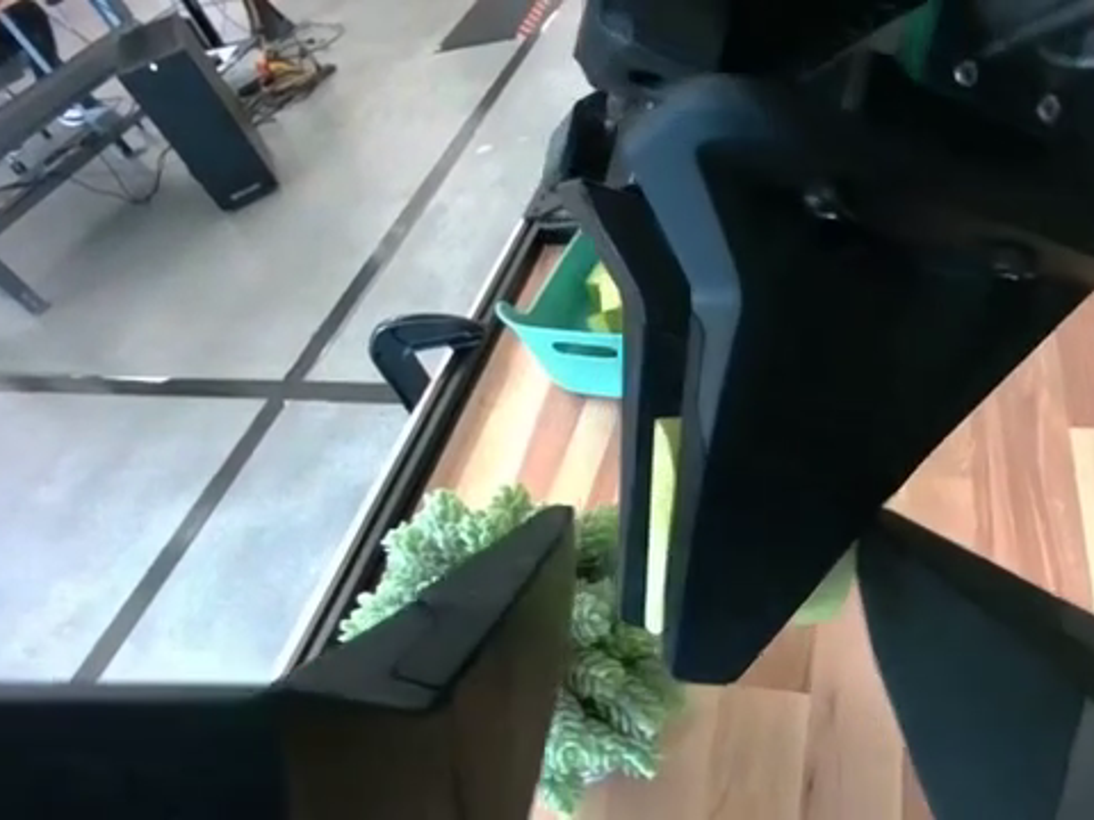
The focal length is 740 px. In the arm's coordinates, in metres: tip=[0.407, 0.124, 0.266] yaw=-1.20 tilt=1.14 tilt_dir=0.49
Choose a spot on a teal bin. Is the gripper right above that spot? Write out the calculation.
Teal bin: pixel (575, 338)
Where the gripper would land: (727, 545)
Gap right in the picture ≈ -0.116 m
Gap up in the picture ≈ 0.301 m
Picture right, in the arm's axes = (cos(yaw), sin(yaw)) = (cos(-1.20), sin(-1.20)) = (0.362, -0.932)
Picture up, in the arm's axes = (-sin(yaw), cos(yaw)) = (0.932, 0.362)
Move = gap right × picture right + gap up × picture up = -0.116 × (0.362, -0.932) + 0.301 × (0.932, 0.362) = (0.239, 0.217) m
Goal = tip + move = (0.407, 0.124) + (0.239, 0.217) = (0.646, 0.341) m
Distance to move = √(0.239² + 0.217²) = 0.323 m
Lined up (within 0.02 m)? 0.323 ≥ 0.02, so no
